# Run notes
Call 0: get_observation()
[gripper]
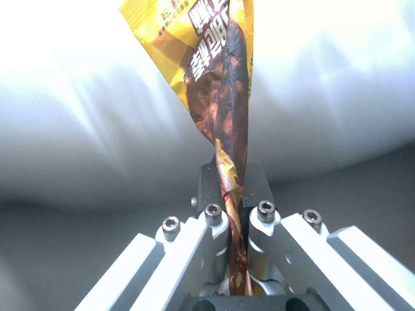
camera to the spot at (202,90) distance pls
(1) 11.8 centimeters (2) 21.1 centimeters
1
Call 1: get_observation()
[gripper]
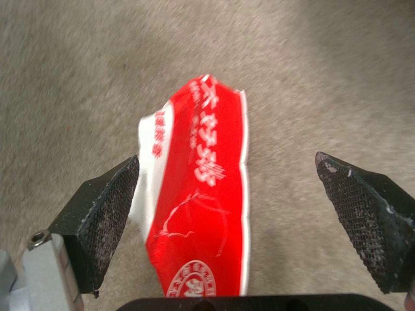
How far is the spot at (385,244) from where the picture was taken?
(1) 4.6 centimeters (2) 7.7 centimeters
2
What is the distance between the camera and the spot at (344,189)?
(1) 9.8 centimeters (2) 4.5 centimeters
1
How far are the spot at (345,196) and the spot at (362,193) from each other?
1.0 centimeters.
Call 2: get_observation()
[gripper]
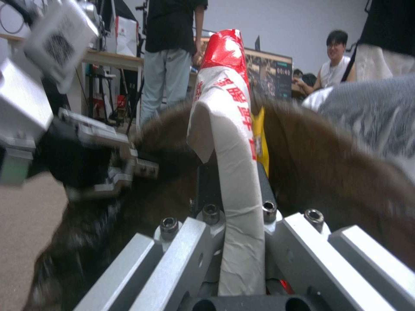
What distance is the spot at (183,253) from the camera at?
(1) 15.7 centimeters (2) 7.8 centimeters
2
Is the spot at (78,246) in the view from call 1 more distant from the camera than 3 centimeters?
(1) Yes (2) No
1
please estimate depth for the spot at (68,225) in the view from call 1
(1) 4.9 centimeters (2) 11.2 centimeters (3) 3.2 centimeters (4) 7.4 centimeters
4
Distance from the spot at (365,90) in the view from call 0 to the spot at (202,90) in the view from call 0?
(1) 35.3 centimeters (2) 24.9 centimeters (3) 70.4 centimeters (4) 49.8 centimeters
2
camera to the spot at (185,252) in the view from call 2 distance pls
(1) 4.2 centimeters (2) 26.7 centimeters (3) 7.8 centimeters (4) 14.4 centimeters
3
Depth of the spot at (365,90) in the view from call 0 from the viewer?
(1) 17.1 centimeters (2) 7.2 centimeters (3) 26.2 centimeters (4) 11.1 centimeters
3
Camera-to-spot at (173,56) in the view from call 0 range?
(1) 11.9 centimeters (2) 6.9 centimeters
1
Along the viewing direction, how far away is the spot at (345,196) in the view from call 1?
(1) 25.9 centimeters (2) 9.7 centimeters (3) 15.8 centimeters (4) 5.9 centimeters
2
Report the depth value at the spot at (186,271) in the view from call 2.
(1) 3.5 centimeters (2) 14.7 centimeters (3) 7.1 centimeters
3
